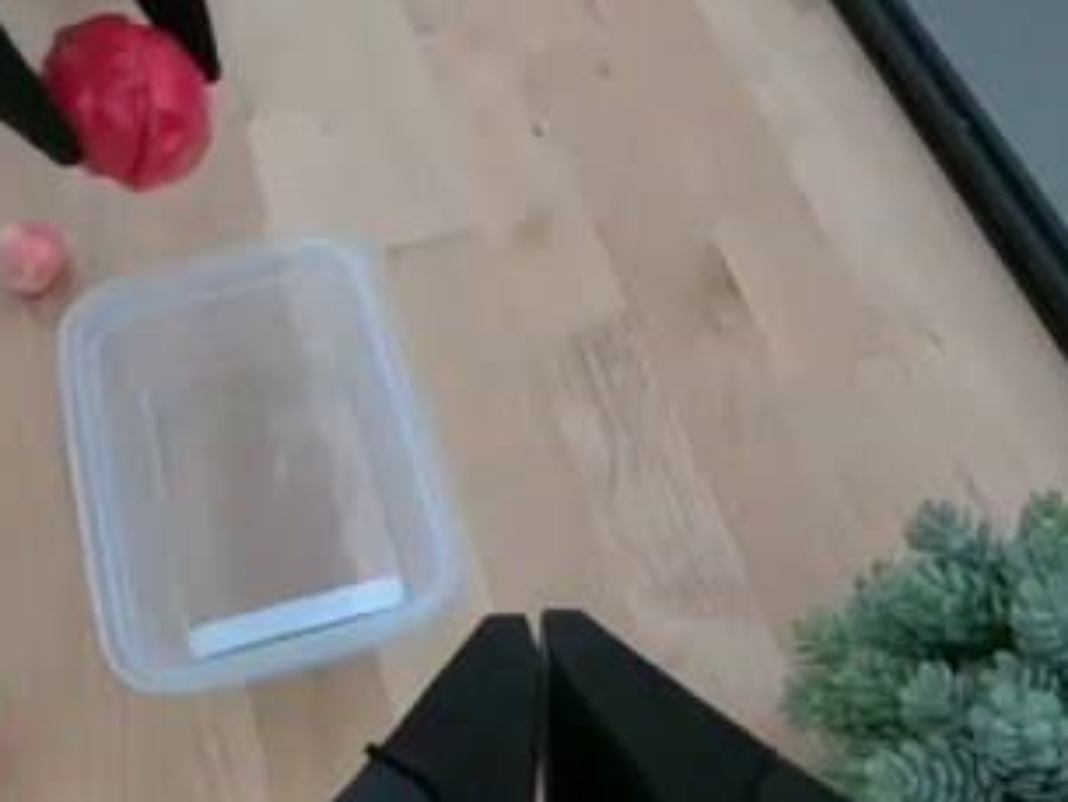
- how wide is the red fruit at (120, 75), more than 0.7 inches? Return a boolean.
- True
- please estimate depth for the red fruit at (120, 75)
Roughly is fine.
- 12 inches.
